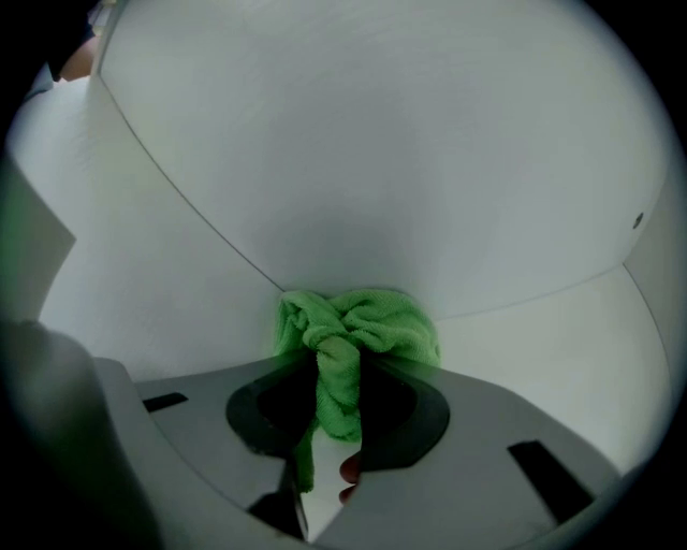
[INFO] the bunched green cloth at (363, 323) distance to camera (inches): 3.7
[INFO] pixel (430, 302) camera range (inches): 4.0
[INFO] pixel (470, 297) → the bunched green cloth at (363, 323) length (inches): 3.0
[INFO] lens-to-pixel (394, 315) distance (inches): 3.9
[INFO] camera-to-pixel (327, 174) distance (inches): 2.3
